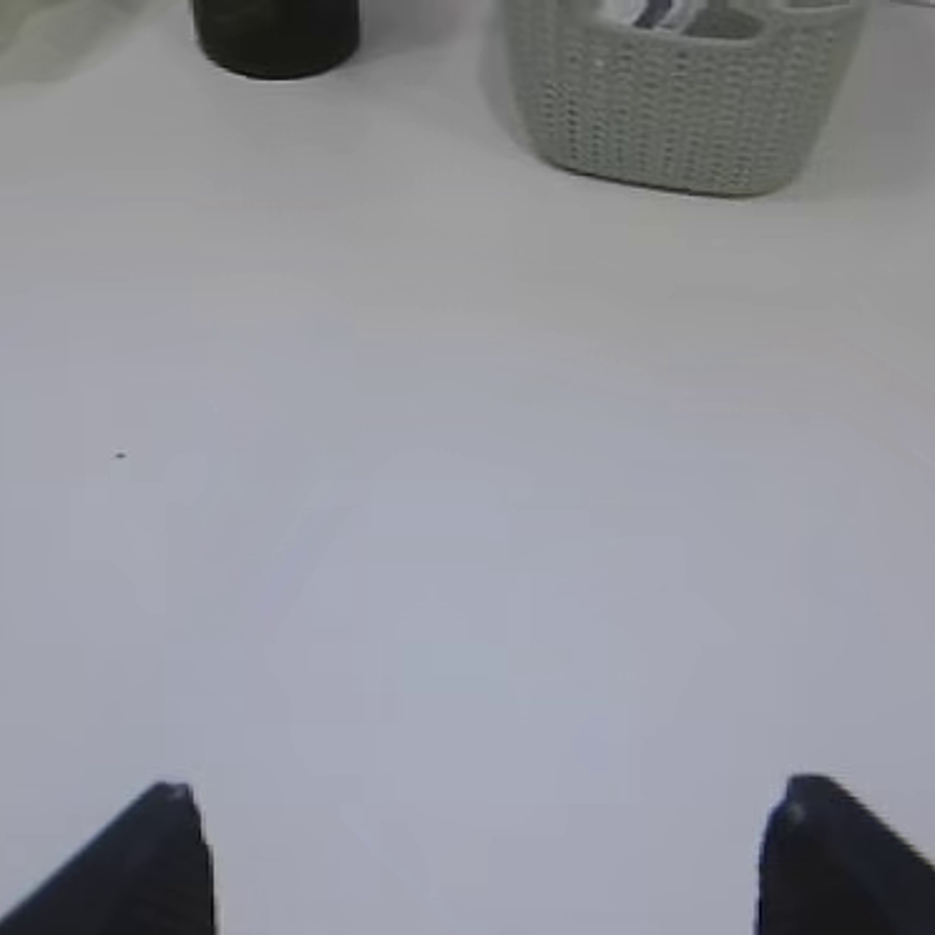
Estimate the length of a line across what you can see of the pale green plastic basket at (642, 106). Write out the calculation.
Real size ≈ 13.0 cm
Edges: (519, 98), (833, 98)
Size in the image = 833 - 519 = 314 px
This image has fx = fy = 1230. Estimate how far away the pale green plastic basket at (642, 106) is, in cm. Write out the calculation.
Distance from the camera = focal length × real size / size in the image = 1230 × 13.0 / 314 = 50.9 cm
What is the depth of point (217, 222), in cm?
51.6
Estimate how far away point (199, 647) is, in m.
0.39
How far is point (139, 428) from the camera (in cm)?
44.2
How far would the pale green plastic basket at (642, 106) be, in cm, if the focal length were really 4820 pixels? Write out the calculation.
Distance from the camera = focal length × real size / size in the image = 4820 × 13.0 / 314 = 199.6 cm
